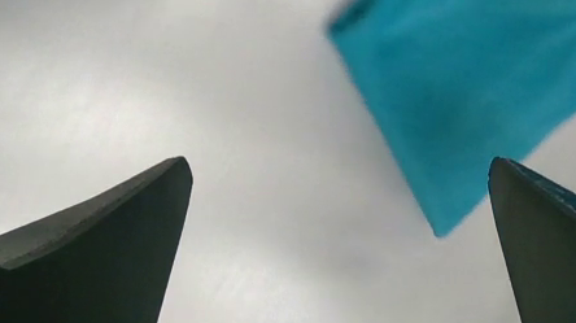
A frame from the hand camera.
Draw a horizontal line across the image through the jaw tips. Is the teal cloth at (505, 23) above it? yes
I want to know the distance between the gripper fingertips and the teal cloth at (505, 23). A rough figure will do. 21 centimeters
